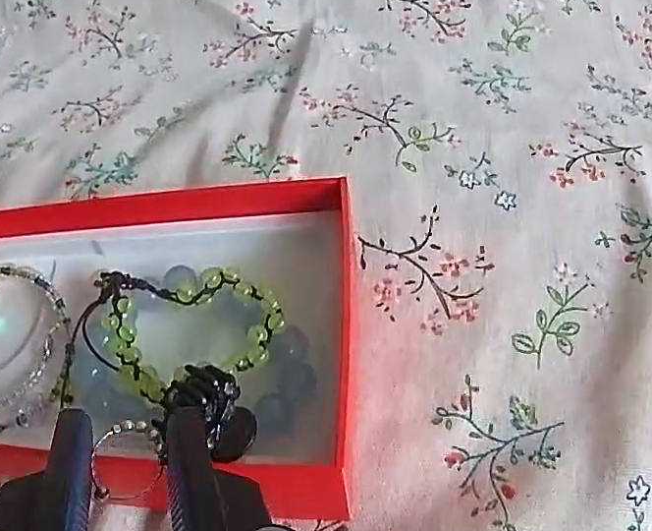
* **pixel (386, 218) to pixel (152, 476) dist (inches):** 5.5
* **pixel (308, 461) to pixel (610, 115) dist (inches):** 9.7
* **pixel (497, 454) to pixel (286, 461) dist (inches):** 3.2
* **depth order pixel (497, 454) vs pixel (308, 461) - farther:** pixel (497, 454)
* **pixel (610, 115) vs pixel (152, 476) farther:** pixel (610, 115)
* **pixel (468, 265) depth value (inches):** 9.1
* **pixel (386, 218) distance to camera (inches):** 9.7
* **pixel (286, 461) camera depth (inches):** 6.0
